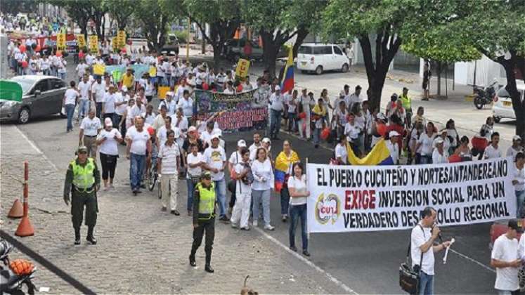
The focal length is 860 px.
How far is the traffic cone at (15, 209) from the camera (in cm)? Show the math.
Edge pixels: (17, 198), (17, 218)
True size ≈ 35.1 cm
Size in the image = 218 - 198 = 20 px
Distance from the camera = focal length × true size / size in the image = 860 × 35.1 / 20 = 1509.3 cm
